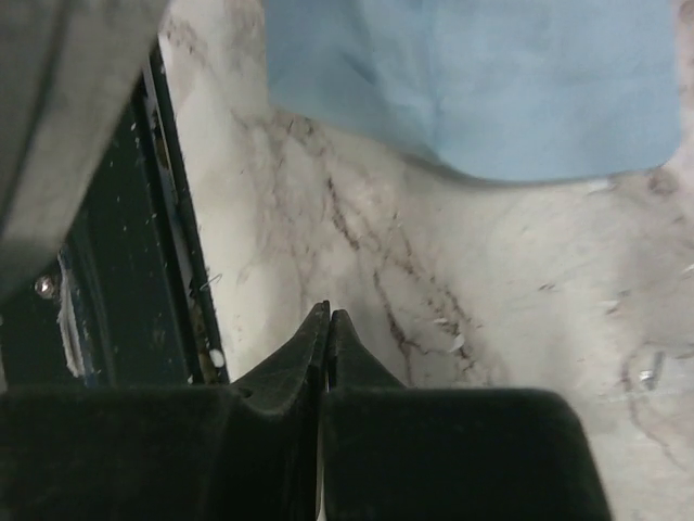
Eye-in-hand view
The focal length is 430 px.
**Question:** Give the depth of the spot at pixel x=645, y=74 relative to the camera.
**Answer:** about 12.8 cm

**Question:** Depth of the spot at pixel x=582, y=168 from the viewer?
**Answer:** about 13.5 cm

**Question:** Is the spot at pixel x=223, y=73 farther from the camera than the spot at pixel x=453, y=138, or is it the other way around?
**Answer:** the spot at pixel x=223, y=73

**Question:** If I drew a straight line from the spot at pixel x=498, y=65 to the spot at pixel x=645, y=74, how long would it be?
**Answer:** about 4.4 cm

